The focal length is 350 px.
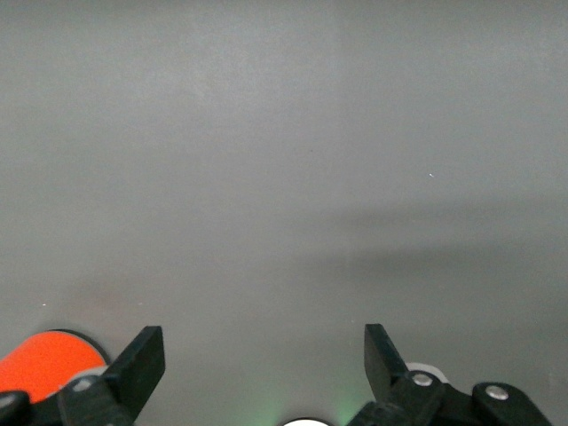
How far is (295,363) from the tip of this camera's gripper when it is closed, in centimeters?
51.8

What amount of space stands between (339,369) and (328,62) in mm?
529

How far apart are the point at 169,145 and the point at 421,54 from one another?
408 millimetres

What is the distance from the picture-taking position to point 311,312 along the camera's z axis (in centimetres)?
61.0

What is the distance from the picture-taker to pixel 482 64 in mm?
497

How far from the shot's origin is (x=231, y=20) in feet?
1.643

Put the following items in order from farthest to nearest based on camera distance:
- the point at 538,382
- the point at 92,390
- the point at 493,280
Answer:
1. the point at 538,382
2. the point at 493,280
3. the point at 92,390

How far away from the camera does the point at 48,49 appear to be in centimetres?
52.5

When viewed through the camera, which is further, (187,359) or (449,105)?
(187,359)

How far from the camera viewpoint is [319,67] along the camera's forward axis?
0.510 meters

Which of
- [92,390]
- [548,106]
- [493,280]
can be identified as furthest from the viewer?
[493,280]

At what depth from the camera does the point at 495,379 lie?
622 millimetres

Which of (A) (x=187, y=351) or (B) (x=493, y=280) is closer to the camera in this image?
(B) (x=493, y=280)

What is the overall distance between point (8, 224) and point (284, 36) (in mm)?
570

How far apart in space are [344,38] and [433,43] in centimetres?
12.8

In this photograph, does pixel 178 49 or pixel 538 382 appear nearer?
pixel 178 49

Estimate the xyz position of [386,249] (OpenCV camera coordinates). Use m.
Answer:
(0.166, 0.055, 0.573)

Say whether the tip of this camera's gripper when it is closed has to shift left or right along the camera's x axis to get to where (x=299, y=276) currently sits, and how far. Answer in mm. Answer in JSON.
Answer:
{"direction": "right", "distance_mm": 32}

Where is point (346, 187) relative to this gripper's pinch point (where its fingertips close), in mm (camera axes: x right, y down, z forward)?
(106, -109, 387)

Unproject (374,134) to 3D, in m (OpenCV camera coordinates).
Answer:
(0.136, -0.127, 0.529)

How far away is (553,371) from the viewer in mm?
612

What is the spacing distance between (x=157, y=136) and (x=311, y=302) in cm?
37.8

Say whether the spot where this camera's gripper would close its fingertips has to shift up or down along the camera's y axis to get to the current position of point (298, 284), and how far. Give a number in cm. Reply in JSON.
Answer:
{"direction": "down", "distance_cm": 5.5}

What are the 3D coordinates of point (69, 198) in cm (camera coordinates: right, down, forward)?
(-37.1, -3.2, 58.3)

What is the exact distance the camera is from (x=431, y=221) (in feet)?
1.829

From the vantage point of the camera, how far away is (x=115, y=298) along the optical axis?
0.625 meters

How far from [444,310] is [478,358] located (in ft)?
0.389
